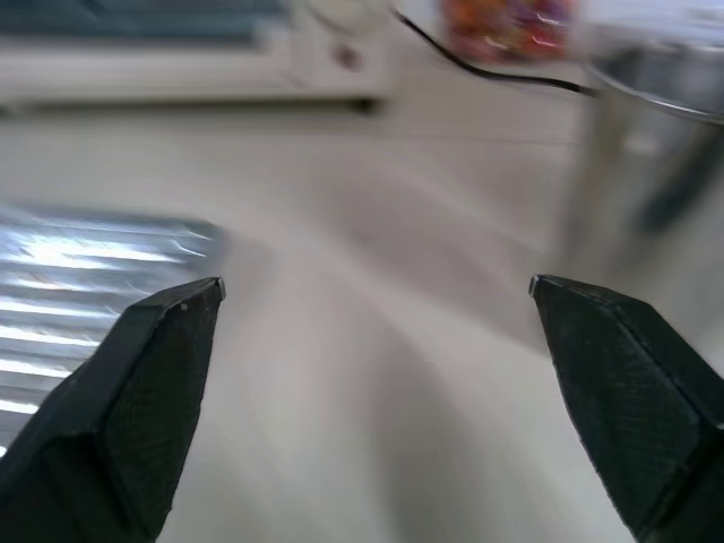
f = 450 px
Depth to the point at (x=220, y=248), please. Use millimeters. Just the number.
188
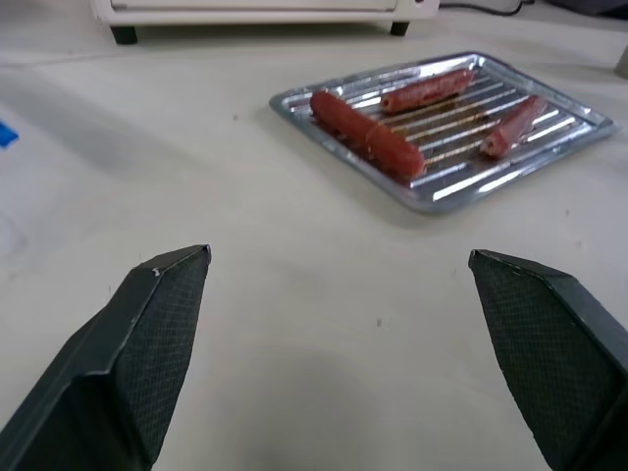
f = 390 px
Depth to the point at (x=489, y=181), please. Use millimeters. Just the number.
216
